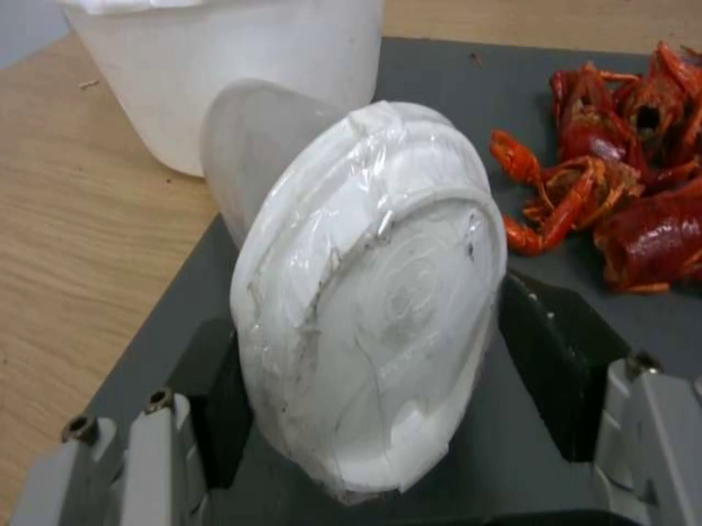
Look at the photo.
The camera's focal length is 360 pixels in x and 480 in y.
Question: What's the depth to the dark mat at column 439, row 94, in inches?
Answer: 12 inches

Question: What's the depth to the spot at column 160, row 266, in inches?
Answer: 8 inches

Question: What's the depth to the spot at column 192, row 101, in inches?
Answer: 8 inches

